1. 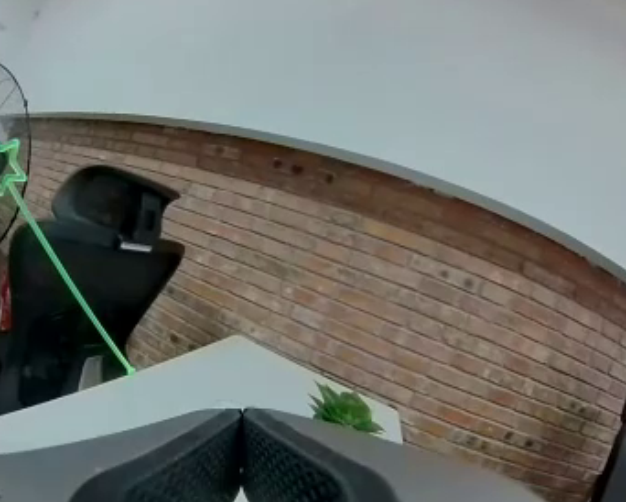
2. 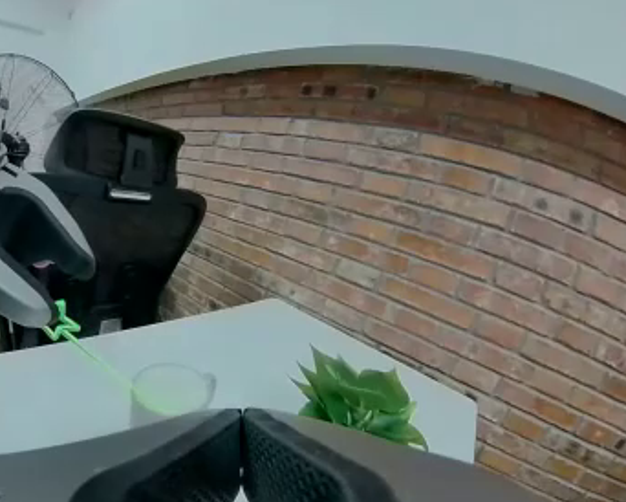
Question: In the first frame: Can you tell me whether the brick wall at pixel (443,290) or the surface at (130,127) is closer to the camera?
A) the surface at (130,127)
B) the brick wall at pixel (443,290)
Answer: B)

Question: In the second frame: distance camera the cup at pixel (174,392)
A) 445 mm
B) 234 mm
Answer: B)

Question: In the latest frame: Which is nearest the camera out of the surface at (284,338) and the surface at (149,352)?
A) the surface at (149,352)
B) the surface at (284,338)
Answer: A)

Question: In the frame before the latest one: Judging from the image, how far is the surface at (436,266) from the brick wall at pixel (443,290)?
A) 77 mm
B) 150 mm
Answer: A)

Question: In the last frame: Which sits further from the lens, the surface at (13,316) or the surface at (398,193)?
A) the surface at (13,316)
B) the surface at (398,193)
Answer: B)

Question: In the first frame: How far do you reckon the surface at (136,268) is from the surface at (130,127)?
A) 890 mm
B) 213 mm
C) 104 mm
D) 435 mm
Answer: A)

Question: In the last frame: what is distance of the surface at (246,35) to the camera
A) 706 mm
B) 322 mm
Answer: A)

